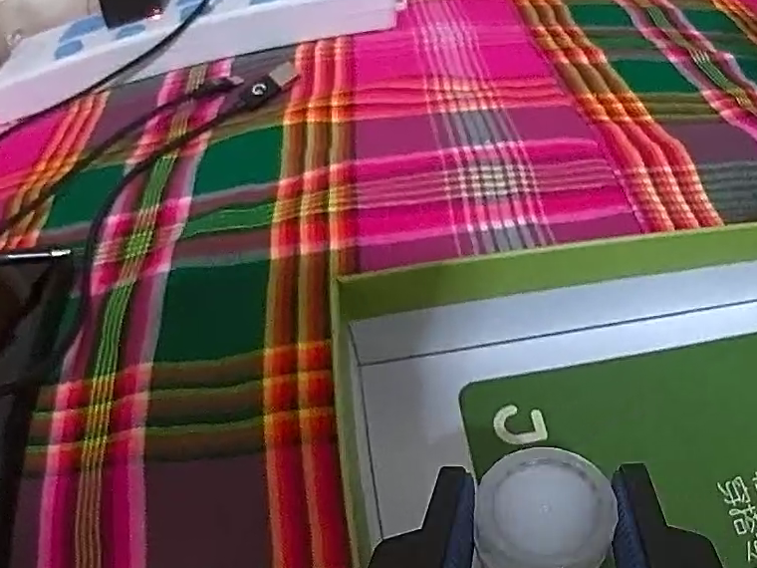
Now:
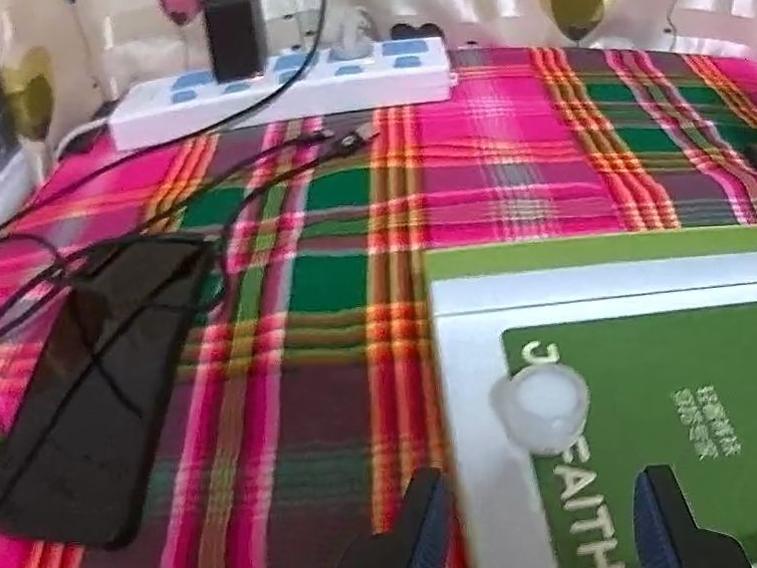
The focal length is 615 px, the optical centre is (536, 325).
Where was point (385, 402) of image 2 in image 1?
[290, 512]
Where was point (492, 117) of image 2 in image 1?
[449, 48]
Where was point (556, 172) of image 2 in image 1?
[534, 123]
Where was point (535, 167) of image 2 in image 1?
[506, 116]
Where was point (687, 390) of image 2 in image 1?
[740, 478]
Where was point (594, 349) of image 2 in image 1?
[600, 410]
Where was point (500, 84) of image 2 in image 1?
[460, 6]
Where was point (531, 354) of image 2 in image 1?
[506, 427]
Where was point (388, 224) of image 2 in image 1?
[301, 210]
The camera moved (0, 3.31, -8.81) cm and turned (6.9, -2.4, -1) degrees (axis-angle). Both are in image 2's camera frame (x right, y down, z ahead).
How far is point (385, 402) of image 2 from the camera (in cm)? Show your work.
In image 1: (290, 512)
Lens distortion: too large to triangulate
Estimated depth ~ 22.0 cm
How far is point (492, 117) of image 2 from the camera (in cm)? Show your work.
In image 1: (449, 48)
Lens distortion: too large to triangulate
Estimated depth ~ 39.4 cm
